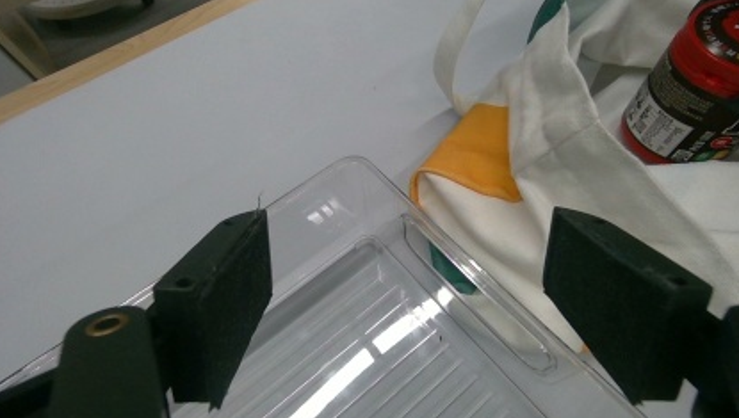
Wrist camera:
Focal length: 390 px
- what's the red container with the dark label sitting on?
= the white fabric
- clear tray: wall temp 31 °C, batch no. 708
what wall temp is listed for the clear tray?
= 31 °C
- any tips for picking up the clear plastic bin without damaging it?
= Grip it gently by the rim and don't squeeze hard, since thin clear plastic can flex or crack.
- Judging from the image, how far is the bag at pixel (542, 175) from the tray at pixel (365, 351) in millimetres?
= 126
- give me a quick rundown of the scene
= A clear plastic tray with a ridged bottom sits on a white table with a wooden edge, between two black gripper fingers. Next to it is a crumpled white cloth bag with orange and green parts. A red container with a dark label is at the top right.
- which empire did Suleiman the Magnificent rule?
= He ruled the Ottoman Empire.
